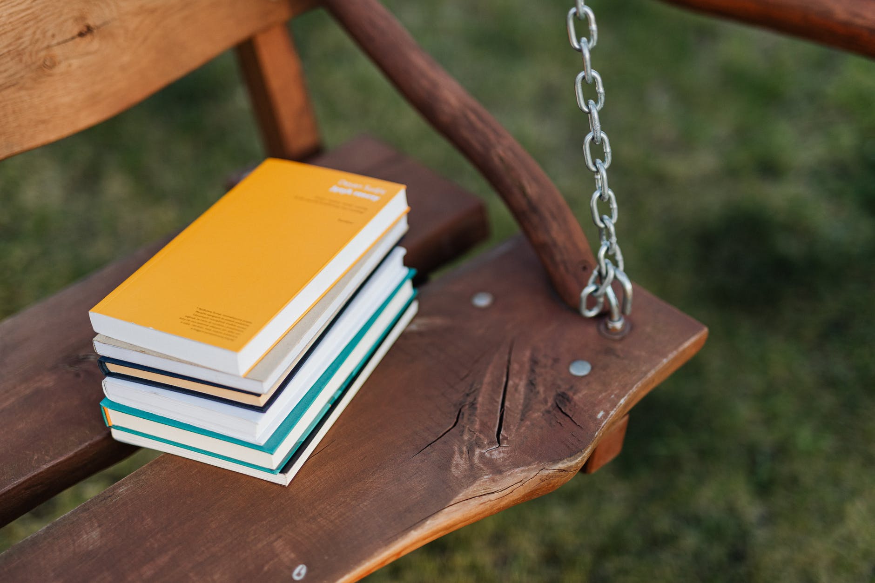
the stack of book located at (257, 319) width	16.6 cm
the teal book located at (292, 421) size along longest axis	22.0 cm
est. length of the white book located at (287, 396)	21.3 cm
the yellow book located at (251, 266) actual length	21.8 cm
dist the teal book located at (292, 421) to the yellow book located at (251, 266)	11.3 cm
